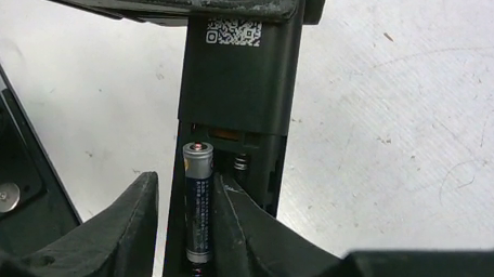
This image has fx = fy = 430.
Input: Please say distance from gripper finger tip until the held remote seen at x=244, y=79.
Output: Around 0.042 meters to the held remote seen at x=244, y=79.
